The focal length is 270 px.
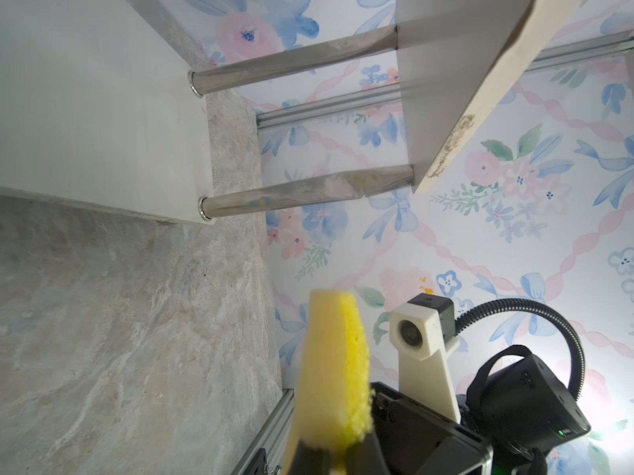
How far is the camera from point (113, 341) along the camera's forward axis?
29.1 cm

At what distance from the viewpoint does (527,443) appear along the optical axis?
0.20 metres

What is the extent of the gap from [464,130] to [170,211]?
288mm

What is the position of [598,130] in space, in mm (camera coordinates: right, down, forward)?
(690, -245, 609)

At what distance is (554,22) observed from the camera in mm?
73

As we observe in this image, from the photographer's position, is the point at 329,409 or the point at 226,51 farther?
the point at 226,51

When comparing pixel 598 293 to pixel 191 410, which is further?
pixel 598 293

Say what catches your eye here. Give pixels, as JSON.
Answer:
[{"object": "held yellow sponge", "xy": [334, 370]}]

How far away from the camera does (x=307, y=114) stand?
2.523 feet

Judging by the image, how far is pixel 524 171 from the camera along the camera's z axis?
25.30 inches

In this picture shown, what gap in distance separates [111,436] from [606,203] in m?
0.99

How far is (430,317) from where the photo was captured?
17.8 centimetres

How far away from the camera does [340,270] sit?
74.0 centimetres

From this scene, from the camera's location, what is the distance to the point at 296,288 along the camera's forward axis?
0.77 meters

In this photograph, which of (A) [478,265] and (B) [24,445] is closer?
(B) [24,445]

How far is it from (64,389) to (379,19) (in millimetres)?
690

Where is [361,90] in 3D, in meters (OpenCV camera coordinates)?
(0.123, -0.374, 0.729)

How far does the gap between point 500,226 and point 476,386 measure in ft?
1.76
